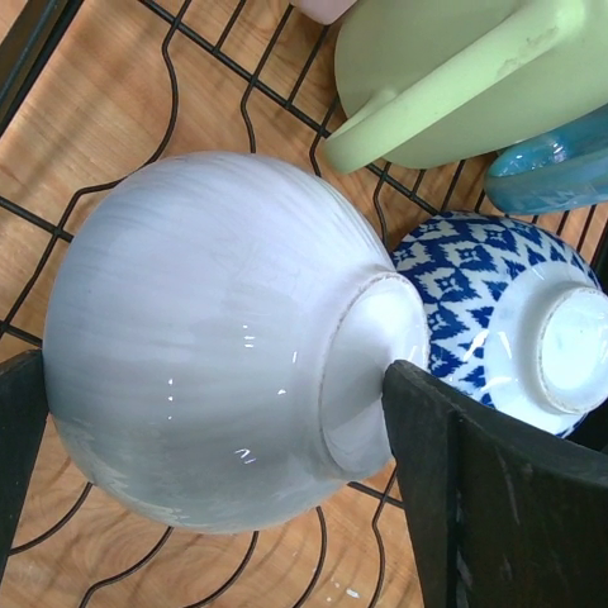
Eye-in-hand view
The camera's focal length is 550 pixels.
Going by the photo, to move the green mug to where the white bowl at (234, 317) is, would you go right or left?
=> Left.
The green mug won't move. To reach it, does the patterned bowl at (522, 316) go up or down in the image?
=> Up.
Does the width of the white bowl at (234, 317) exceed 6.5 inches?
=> Nope.
